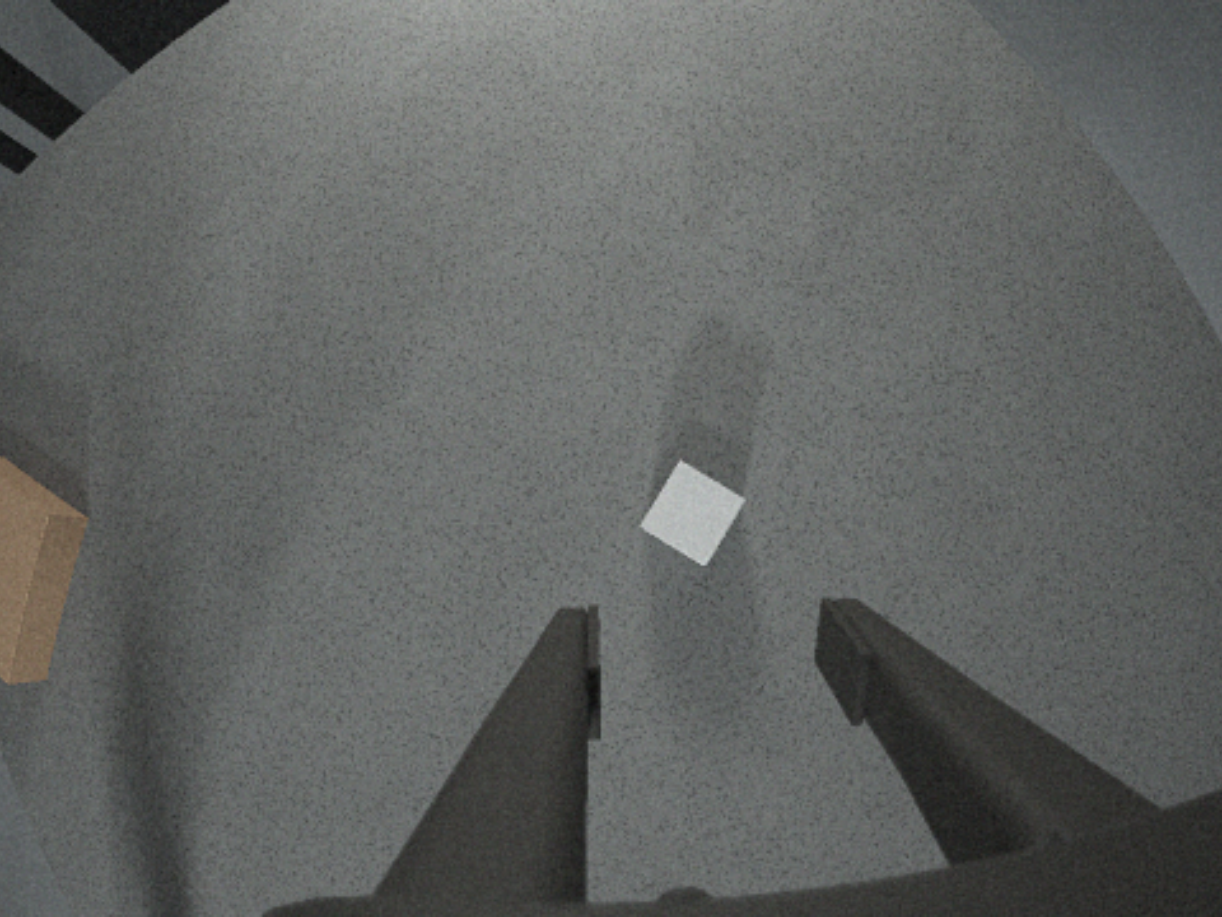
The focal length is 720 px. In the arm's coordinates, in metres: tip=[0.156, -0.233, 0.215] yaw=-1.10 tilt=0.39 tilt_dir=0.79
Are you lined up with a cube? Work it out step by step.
Cube: pixel (693, 513)
Spot straight below the gripper: (694, 594)
Gap right in the image ~ 0.000 m
Gap up in the image ~ 0.038 m
Image right, in the arm's axes = (cos(yaw), sin(yaw)) = (cos(-1.10), sin(-1.10)) = (0.454, -0.891)
Image up, in the arm's axes = (-sin(yaw), cos(yaw)) = (0.891, 0.454)
Move = gap right * image right + gap up * image up = 0.000 * (0.454, -0.891) + 0.038 * (0.891, 0.454) = (0.034, 0.017) m
New position = tip + move = (0.156, -0.233) + (0.034, 0.017) = (0.190, -0.216) m
Distance to move = sqrt(0.034**2 + 0.017**2) = 0.038 m
Lined up (within 0.02 m)? 0.038 >= 0.02, so no
